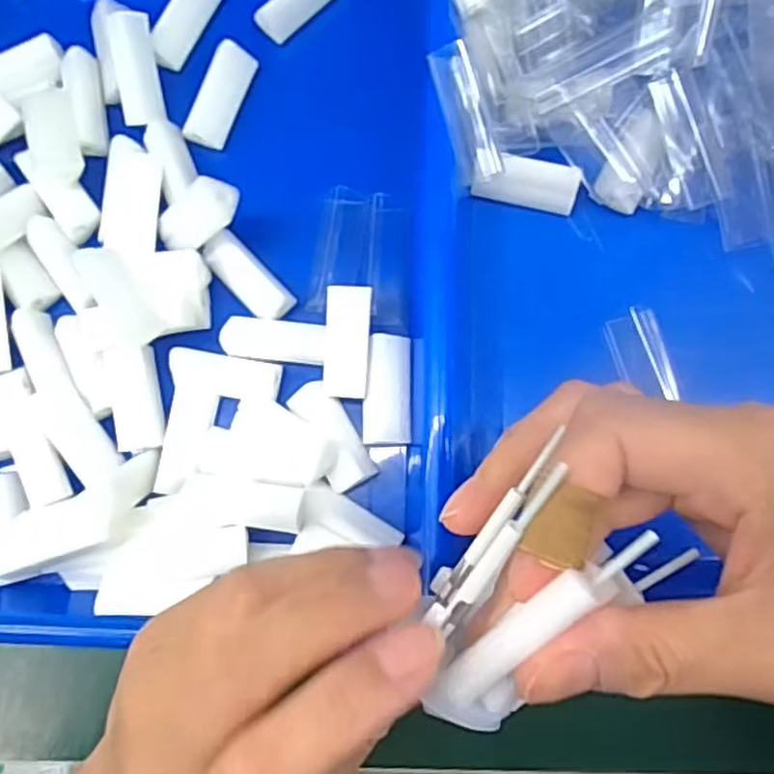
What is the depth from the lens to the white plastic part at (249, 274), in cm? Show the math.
Edge pixels: (209, 240), (283, 316)
Actual size parallel to the image plane ≈ 4.7 cm
Size in pixels = sqrt((283 - 209)^2 + (316 - 240)^2) = 106 px
Focal length ≈ 700 px
Distance from the camera = focal length * actual size / size in pixels = 700 * 4.7 / 106 = 31.0 cm
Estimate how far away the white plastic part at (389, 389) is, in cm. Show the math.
Edge pixels: (386, 333), (386, 446)
Actual size parallel to the image plane ≈ 4.7 cm
Size in pixels = 446 - 333 = 113 px
Distance from the camera = focal length * actual size / size in pixels = 700 * 4.7 / 113 = 29.1 cm
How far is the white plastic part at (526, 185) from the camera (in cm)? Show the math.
Edge pixels: (472, 182), (575, 204)
Actual size parallel to the image plane ≈ 4.5 cm
Size in pixels = sqrt((575 - 472)^2 + (204 - 182)^2) = 105 px
Distance from the camera = focal length * actual size / size in pixels = 700 * 4.5 / 105 = 30.0 cm
